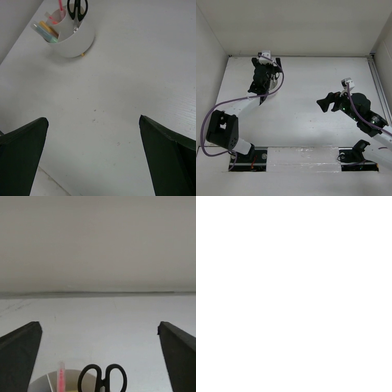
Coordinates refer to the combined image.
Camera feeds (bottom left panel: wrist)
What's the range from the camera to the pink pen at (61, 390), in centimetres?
24.4 cm
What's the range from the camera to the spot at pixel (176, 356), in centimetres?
11.3 cm
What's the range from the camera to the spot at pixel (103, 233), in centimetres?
43.5 cm
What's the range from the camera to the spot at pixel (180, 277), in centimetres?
52.2 cm
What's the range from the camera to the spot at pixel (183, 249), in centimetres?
46.2 cm
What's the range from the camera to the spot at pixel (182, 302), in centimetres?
51.1 cm
